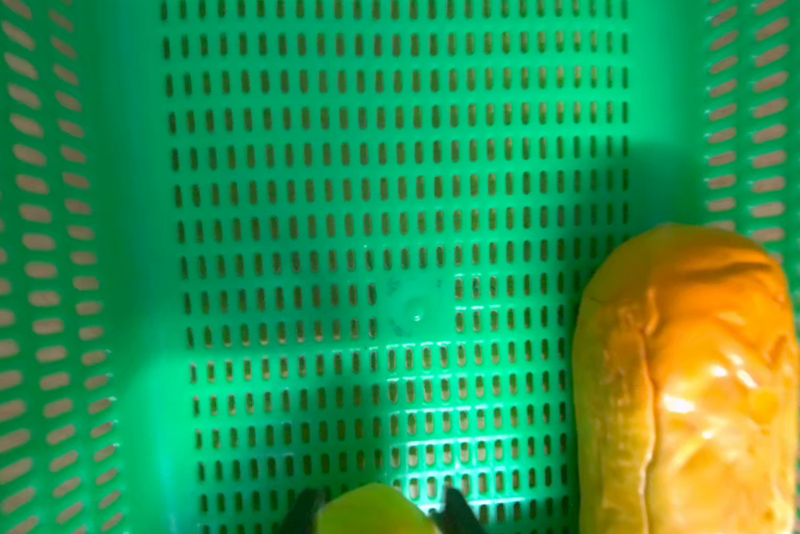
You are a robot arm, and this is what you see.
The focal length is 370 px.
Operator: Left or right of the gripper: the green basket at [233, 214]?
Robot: left
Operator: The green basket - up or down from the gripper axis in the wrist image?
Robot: up
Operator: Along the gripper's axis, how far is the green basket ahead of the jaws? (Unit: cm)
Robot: about 7 centimeters
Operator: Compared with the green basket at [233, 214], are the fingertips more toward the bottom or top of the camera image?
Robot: bottom
